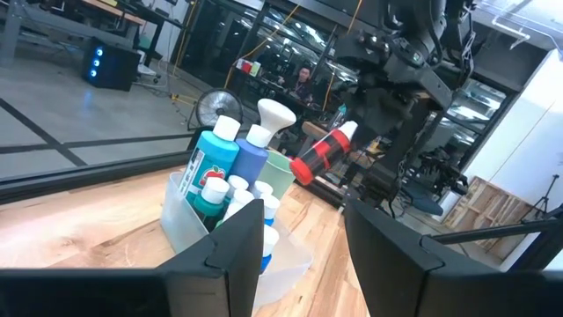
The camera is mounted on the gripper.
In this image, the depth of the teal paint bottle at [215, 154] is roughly 33.1 cm.
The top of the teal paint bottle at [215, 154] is 15.9 cm above the table.
